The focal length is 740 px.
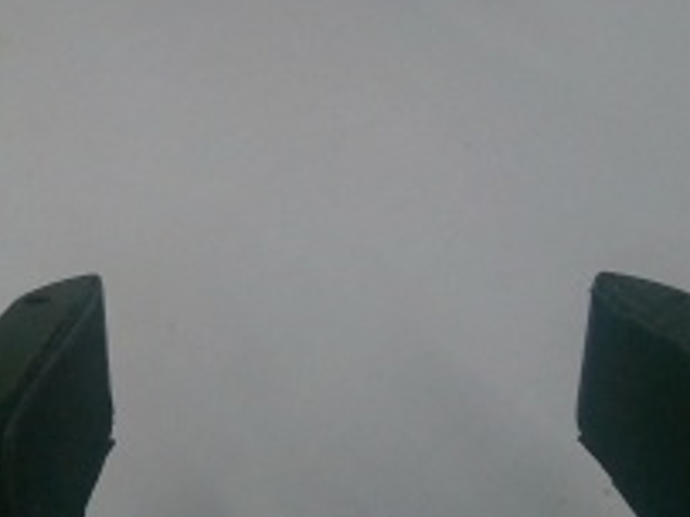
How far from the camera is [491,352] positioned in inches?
7.48

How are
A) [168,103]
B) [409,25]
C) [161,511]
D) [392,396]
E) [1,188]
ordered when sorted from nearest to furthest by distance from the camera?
1. [161,511]
2. [392,396]
3. [1,188]
4. [168,103]
5. [409,25]

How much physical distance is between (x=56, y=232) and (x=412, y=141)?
113 millimetres

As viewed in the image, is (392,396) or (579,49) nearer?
(392,396)

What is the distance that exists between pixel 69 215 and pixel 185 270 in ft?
0.124

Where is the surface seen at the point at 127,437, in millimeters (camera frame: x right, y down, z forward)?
(-49, 40, 161)

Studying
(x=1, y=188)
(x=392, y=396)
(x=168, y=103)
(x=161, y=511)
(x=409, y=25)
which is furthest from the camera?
(x=409, y=25)

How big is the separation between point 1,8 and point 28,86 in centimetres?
4.7

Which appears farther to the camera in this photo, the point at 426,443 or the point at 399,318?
the point at 399,318

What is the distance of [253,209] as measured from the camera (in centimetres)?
21.1

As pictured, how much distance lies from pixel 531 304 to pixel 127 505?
0.115 metres

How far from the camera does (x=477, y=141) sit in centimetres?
24.3

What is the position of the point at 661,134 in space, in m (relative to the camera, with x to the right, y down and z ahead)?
(0.105, -0.041, 0.256)

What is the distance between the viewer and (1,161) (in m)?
0.209

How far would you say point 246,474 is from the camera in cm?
16.0

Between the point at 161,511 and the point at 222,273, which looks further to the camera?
the point at 222,273

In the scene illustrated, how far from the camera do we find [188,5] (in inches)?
10.71

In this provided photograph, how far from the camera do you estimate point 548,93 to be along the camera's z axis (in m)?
0.263

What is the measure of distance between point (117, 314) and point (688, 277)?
15.7 cm

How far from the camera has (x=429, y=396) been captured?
179 millimetres

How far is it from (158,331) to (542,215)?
117mm

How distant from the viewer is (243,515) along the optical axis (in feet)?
0.506

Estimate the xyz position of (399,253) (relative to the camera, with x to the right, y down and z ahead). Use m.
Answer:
(0.014, -0.001, 0.207)
